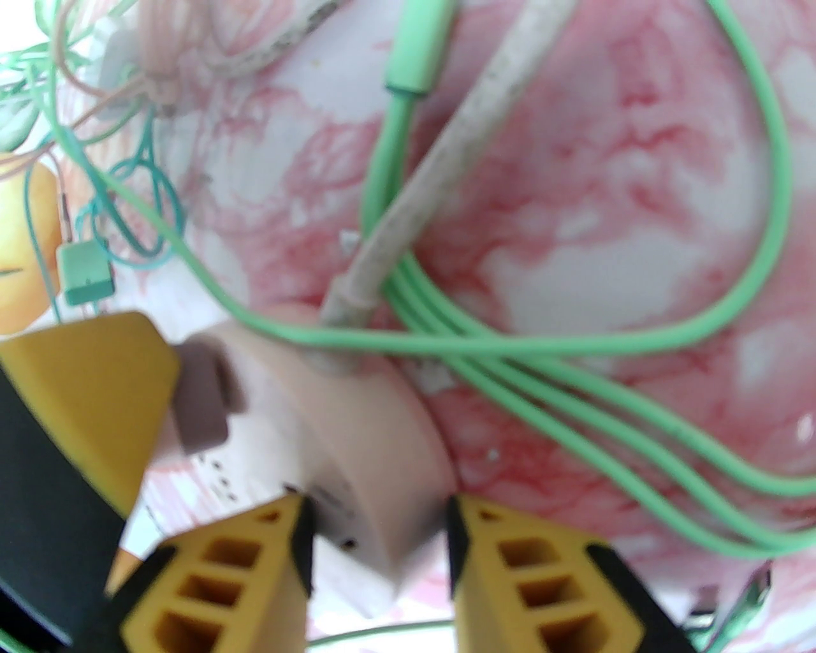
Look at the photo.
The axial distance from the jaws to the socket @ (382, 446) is 0.6 centimeters.
